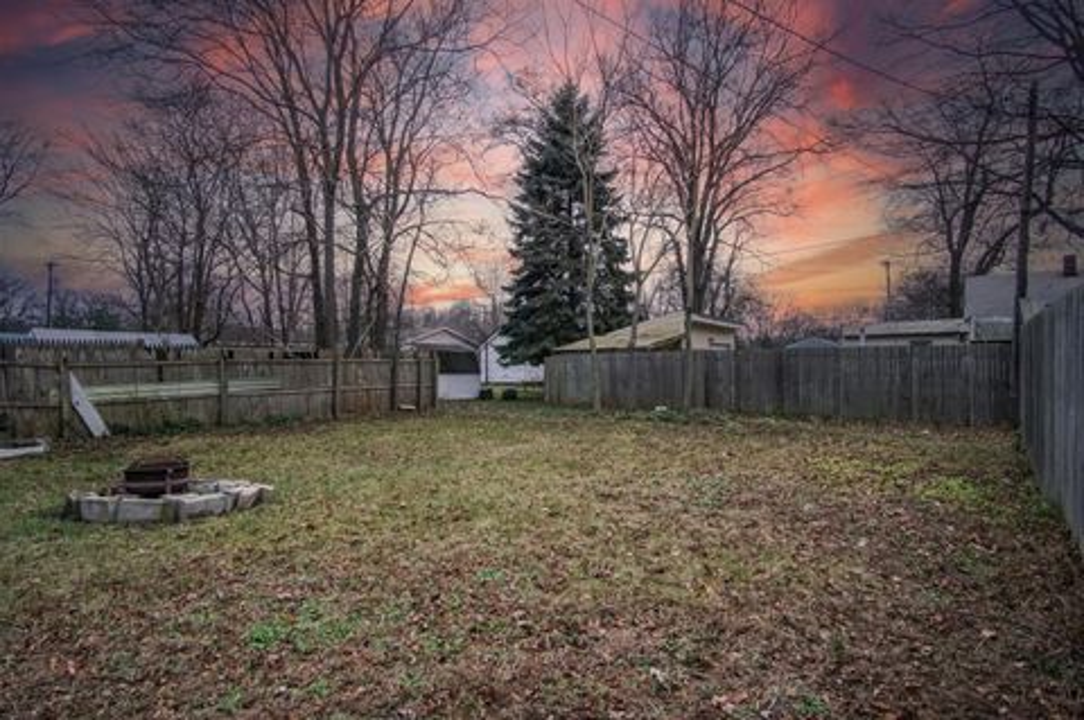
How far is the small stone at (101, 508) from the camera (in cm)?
591.0
